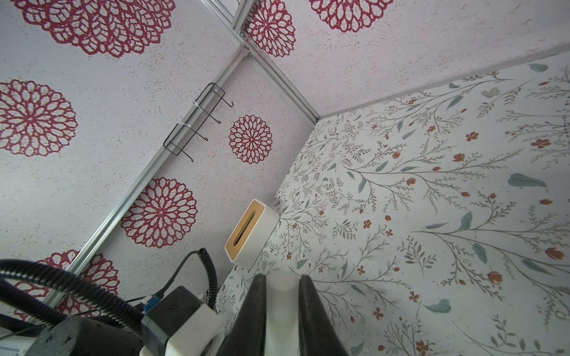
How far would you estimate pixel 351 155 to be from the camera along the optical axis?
51.6cm

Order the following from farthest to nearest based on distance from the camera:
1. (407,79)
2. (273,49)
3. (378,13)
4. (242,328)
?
(273,49), (407,79), (378,13), (242,328)

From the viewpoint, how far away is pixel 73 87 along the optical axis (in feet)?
1.691

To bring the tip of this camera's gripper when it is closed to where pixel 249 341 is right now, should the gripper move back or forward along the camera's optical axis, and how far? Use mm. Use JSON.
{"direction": "back", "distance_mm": 36}

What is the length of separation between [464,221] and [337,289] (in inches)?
8.39

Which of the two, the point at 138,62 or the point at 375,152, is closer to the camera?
the point at 375,152

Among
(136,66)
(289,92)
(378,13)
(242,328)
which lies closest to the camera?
(242,328)

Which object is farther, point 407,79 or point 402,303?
point 407,79

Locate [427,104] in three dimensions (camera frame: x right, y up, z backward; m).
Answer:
(0.307, 0.135, -0.422)

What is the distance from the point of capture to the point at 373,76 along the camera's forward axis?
55.1 cm

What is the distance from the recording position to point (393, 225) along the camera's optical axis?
1.103 ft

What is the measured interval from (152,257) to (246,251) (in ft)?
1.027

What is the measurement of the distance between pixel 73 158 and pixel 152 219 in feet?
0.804

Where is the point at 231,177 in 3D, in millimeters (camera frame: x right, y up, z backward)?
(-188, -14, -722)

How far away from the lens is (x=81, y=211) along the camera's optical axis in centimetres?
53.7

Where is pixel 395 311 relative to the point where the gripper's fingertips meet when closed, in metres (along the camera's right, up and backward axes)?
(0.153, -0.125, -0.174)

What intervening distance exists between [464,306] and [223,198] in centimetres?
64.7

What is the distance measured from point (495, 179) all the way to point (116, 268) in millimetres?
870

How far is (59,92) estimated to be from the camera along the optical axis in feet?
1.654

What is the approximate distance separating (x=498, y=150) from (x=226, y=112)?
0.677m

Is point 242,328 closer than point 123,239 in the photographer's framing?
Yes

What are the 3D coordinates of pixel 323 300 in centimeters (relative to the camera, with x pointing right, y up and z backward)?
(7.3, -21.4, -35.7)

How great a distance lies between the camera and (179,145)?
613 millimetres

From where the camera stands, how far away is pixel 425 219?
30.4 centimetres

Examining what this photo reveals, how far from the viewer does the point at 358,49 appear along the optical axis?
51.5cm

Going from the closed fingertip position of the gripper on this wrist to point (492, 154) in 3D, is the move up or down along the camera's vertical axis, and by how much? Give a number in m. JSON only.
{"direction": "up", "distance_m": 0.075}

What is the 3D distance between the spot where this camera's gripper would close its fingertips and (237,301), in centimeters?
53.7
